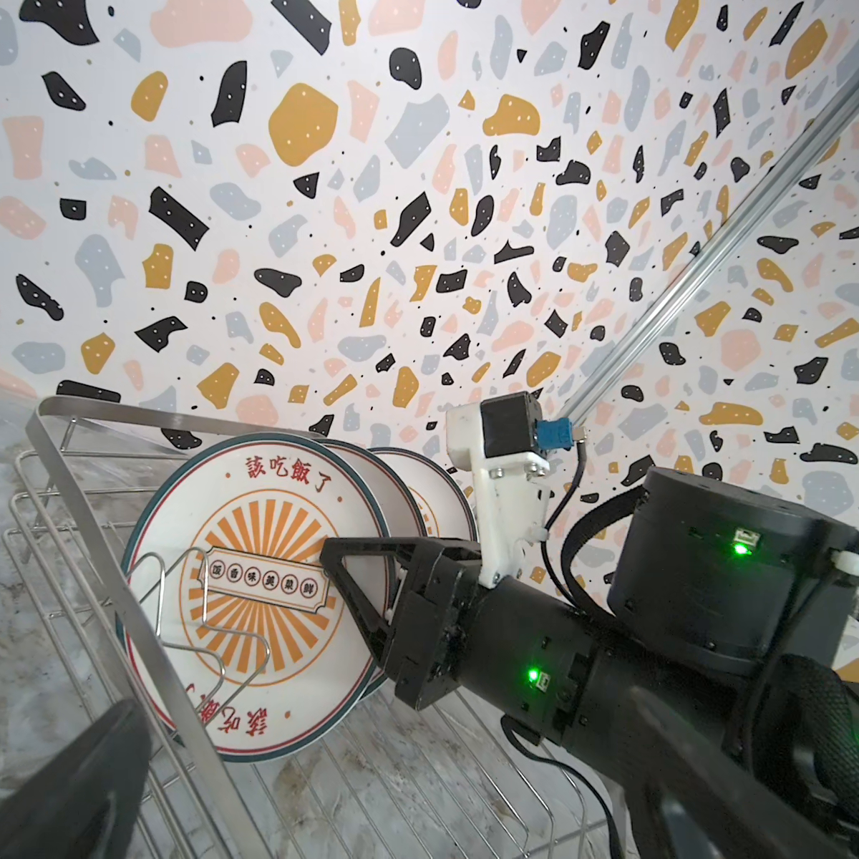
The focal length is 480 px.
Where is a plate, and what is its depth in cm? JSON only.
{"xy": [267, 493], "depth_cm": 32.1}
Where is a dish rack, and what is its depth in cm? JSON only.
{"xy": [410, 782], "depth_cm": 39.9}
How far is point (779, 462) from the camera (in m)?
0.686
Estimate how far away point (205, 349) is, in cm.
51.9
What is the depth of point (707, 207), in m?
0.738
